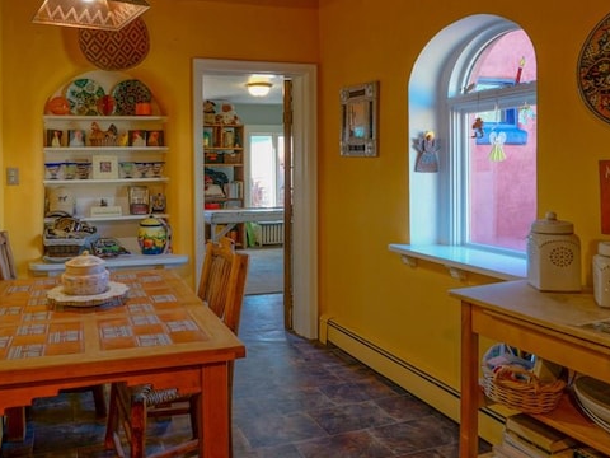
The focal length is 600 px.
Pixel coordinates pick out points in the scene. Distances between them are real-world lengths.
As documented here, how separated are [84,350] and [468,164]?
89.3 inches

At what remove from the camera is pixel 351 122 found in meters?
3.77

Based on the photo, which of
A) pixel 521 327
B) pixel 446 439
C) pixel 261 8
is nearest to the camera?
pixel 521 327

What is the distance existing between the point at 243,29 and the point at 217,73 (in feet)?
1.12

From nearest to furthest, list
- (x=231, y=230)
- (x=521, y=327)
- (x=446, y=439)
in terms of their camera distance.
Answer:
(x=521, y=327)
(x=446, y=439)
(x=231, y=230)

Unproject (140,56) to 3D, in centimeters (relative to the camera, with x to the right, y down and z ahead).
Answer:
(-104, -109, 374)

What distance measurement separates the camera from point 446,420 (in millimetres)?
2980

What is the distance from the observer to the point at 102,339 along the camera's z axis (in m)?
1.85

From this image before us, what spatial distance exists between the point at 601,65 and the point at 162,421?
243cm

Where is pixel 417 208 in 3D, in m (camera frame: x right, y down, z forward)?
(0.60, -0.11, 3.29)

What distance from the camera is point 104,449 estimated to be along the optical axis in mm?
2629

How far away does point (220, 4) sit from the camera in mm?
3947

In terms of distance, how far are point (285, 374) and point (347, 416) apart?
69 cm

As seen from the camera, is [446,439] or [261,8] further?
[261,8]

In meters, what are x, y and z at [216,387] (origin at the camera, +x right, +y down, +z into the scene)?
(-0.27, 0.48, 1.81)

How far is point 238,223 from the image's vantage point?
840cm

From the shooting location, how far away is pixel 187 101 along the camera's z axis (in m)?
3.91

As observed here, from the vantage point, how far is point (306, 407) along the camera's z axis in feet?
10.3

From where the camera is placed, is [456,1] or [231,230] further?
[231,230]

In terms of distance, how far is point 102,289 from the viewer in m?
2.34

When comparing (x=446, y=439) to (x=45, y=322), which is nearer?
(x=45, y=322)

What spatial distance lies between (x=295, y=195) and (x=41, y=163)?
68.4 inches

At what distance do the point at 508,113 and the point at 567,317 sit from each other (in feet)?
4.66
